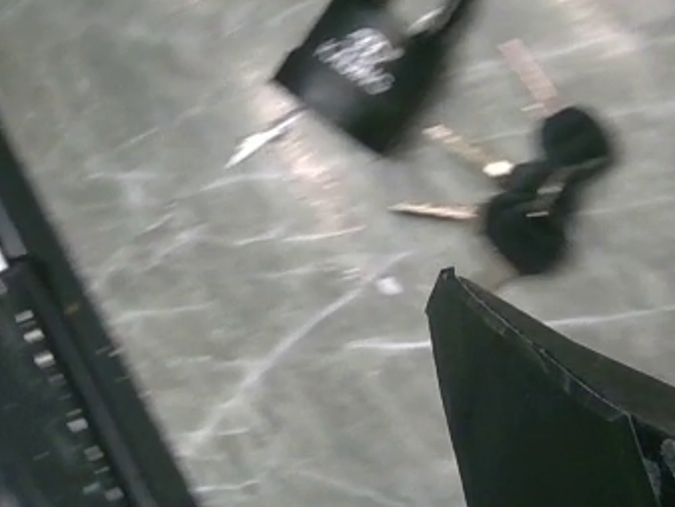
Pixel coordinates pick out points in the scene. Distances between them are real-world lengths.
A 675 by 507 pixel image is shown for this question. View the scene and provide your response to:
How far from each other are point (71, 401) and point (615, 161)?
278mm

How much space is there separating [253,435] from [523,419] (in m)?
0.272

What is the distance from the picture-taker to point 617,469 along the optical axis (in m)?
0.084

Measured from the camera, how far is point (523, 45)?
317mm

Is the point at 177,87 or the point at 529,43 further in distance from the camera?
the point at 177,87

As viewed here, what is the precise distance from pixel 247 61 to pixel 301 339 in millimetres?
128

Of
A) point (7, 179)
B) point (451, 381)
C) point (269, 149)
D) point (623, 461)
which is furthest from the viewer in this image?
point (7, 179)

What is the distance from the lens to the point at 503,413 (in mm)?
116

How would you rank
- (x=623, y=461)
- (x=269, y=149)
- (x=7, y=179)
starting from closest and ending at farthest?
1. (x=623, y=461)
2. (x=269, y=149)
3. (x=7, y=179)

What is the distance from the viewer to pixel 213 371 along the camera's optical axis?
1.213ft

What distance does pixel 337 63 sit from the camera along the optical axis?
0.312 metres

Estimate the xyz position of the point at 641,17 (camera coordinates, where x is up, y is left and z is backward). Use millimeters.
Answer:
(88, -112, -303)

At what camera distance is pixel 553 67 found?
0.314 m

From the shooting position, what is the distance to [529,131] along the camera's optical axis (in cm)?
31.9

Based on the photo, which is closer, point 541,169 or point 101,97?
point 541,169

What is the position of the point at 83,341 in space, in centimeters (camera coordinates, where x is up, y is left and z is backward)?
(-4.6, 13.2, -40.0)

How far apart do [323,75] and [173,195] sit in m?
0.102

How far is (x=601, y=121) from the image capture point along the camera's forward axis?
1.001 feet

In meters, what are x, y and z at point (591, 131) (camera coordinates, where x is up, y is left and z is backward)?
(0.046, -0.094, -0.305)

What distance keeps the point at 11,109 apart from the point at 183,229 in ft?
0.401

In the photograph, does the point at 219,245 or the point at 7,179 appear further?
the point at 7,179

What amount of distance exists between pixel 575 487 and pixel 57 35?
1.195 ft

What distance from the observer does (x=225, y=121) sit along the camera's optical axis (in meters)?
0.359
